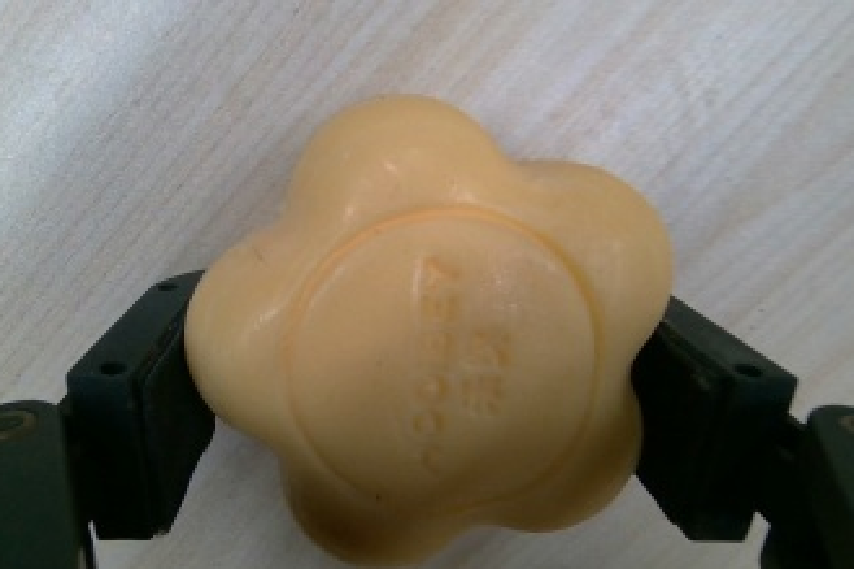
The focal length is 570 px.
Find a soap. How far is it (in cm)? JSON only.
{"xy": [421, 323], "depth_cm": 6.8}
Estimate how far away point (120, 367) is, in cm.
7.2
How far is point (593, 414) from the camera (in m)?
0.076
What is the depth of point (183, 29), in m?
0.096
